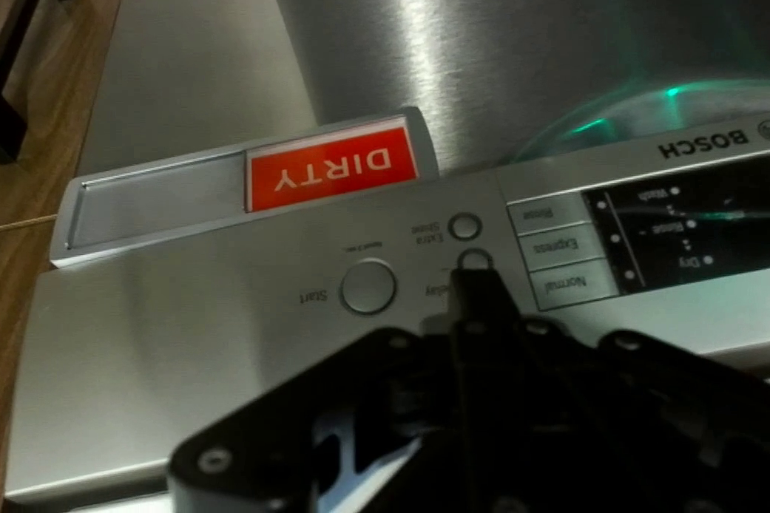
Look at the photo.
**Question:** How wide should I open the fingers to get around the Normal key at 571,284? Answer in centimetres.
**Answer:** It's about 1.4 centimetres across.

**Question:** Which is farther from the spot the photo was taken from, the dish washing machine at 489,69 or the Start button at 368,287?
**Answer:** Farther: the dish washing machine

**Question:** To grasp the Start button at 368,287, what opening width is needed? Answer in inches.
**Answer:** Looks like 0.8 inches.

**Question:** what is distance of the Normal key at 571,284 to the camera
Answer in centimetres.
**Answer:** The camera is 19.6 centimetres from the Normal key at 571,284.

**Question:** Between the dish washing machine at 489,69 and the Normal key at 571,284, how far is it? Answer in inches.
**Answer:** Roughly 5.4 inches in a straight line.

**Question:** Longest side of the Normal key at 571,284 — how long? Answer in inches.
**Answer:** 1.1 inches or so.

